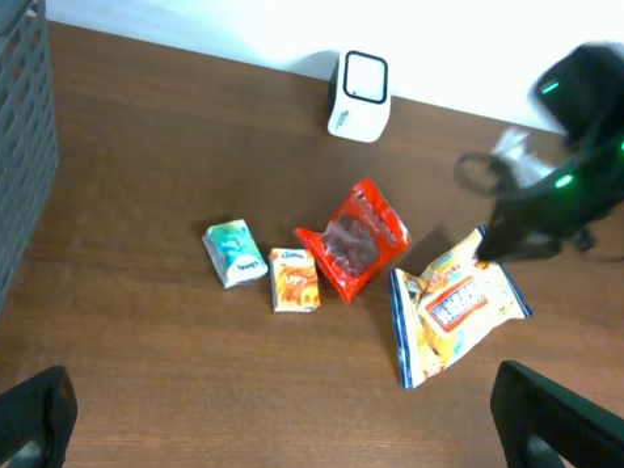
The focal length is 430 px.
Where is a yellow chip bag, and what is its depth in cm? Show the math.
Location: (462, 299)
Endpoints: (423, 271), (468, 350)
Apparent size = √((468 − 423)² + (350 − 271)²) = 91 px
Actual size ≈ 11.0 cm
Depth = focal length × actual size / apparent size = 430 × 11.0 / 91 = 52.0 cm
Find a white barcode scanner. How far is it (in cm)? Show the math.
Location: (359, 93)
Endpoints: (358, 140), (361, 52)
Apparent size = √((361 − 358)² + (140 − 52)²) = 88 px
Actual size ≈ 13.5 cm
Depth = focal length × actual size / apparent size = 430 × 13.5 / 88 = 66.0 cm
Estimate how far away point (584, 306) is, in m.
0.642
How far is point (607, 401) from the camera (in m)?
0.565
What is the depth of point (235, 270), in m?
0.485
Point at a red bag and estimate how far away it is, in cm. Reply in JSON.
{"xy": [366, 237], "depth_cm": 56.7}
